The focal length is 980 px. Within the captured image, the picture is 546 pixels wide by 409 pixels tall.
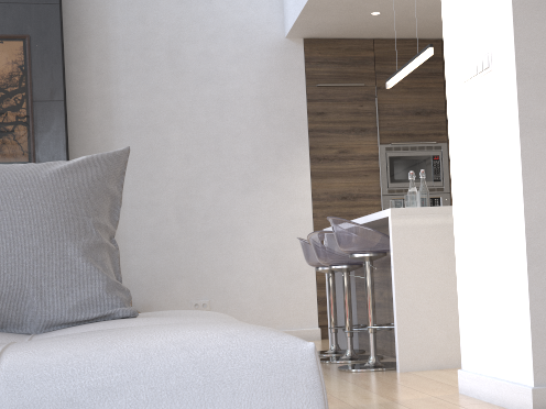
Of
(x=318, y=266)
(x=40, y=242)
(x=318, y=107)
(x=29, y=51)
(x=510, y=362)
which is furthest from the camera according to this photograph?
(x=318, y=107)

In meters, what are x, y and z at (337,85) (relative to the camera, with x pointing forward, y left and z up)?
(8.16, -0.54, 0.99)

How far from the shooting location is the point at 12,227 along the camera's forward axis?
2.17 m

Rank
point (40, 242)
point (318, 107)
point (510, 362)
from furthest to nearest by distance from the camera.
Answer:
point (318, 107)
point (510, 362)
point (40, 242)

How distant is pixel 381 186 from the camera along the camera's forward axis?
814cm

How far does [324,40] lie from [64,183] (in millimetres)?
6126

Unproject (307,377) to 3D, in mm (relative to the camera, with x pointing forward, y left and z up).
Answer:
(1539, -55, -275)

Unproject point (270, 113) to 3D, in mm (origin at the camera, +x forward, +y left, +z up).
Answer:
(8068, 16, 740)

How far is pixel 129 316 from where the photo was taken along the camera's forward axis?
216 cm

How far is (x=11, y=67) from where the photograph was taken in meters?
7.49

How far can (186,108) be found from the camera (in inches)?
314

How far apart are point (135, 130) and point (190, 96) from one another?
20.4 inches

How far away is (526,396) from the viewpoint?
3.25 metres

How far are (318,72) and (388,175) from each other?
1.03m

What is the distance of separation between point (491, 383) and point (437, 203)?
4.72 m

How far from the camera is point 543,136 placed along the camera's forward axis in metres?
3.30

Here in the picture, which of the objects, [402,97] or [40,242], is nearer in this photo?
[40,242]

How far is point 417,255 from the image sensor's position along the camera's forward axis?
16.4 feet

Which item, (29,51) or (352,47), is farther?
(352,47)

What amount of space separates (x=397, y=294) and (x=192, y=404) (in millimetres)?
3565

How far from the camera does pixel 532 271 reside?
10.7 ft

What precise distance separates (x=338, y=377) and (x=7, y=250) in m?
2.98

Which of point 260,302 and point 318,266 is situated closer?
point 318,266
